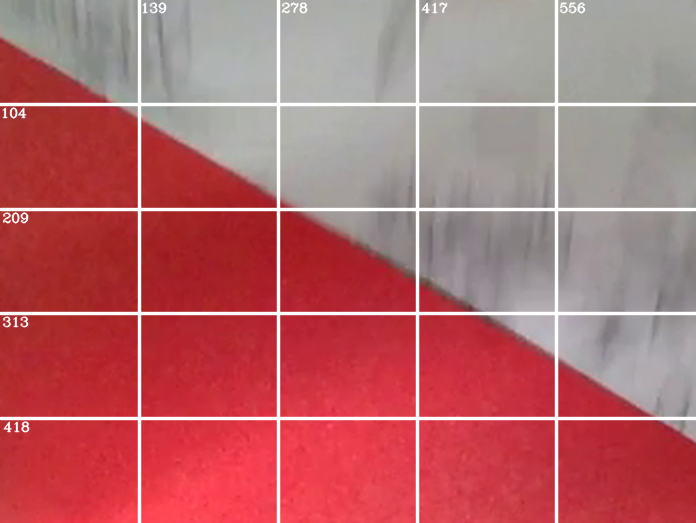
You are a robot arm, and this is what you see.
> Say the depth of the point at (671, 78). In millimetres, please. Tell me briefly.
From where the picture was taken, the point at (671, 78) is about 75mm away.
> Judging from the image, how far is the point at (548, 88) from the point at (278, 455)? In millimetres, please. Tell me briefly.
From the point at (548, 88) to the point at (278, 455) it is 46mm.
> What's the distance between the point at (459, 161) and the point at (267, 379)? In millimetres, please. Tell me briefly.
Taking depth into account, the point at (459, 161) and the point at (267, 379) are 30mm apart.
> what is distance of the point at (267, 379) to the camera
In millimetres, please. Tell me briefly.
Measured from the camera, the point at (267, 379) is 92mm away.
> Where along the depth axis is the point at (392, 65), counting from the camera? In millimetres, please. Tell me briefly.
In camera coordinates, the point at (392, 65) has a depth of 80mm.
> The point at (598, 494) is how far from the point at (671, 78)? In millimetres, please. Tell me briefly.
The 3D distance between the point at (671, 78) and the point at (598, 494) comes to 41mm.
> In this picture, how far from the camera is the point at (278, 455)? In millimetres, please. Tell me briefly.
The camera sees the point at (278, 455) at a depth of 94mm.
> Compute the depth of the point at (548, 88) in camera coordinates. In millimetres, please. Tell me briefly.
The range from the camera to the point at (548, 88) is 77mm.
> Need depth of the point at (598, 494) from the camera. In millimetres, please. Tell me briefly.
The point at (598, 494) appears at a camera distance of 88mm.
